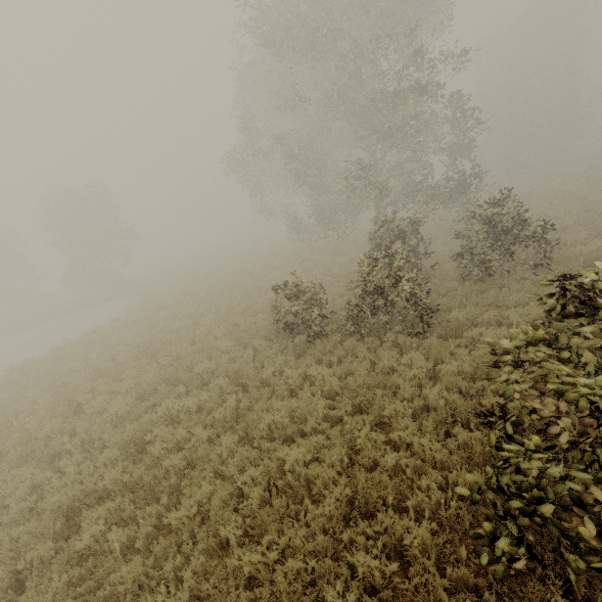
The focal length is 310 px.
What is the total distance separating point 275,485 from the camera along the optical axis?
225 inches

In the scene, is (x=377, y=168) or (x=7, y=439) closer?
(x=7, y=439)

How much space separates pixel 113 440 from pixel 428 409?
7402 millimetres

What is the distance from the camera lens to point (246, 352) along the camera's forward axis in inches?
419

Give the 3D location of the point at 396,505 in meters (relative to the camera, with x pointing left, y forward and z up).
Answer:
(-1.51, 4.91, -3.23)

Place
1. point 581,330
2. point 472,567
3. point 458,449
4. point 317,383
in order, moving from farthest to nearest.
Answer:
point 317,383 → point 458,449 → point 472,567 → point 581,330

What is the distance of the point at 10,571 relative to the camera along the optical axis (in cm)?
518

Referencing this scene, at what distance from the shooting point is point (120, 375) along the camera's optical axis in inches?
477

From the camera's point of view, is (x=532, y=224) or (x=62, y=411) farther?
(x=532, y=224)

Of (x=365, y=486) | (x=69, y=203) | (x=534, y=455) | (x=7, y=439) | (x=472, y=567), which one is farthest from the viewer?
(x=69, y=203)

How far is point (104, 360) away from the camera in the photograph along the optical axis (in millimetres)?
13197

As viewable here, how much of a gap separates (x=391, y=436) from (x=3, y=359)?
25732mm

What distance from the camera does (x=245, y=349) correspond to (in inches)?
451

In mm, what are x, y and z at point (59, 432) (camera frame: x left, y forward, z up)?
(7087, 9008, -3853)

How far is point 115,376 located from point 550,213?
22654 mm

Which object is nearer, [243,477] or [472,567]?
[472,567]

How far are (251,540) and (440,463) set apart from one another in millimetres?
3332

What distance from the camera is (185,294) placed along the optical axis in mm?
21610

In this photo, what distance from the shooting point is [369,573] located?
3794 mm

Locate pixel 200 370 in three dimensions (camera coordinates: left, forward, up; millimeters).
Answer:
(3238, 9950, -2239)
